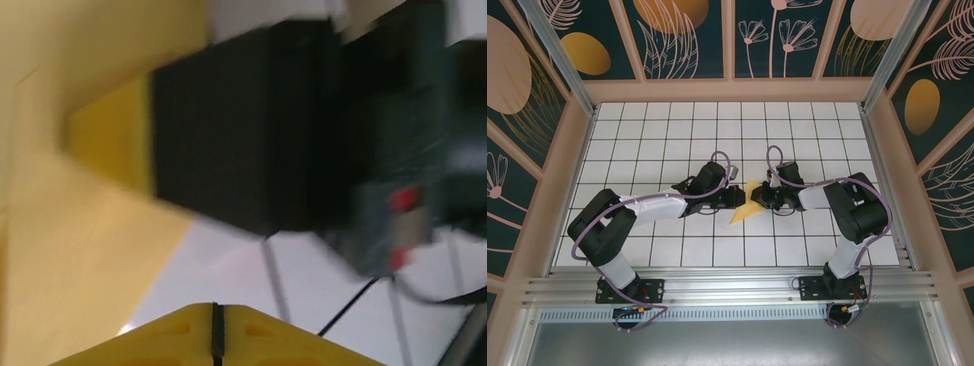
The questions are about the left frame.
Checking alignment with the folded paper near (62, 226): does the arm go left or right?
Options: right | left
left
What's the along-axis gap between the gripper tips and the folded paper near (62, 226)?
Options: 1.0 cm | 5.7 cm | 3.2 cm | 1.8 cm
5.7 cm
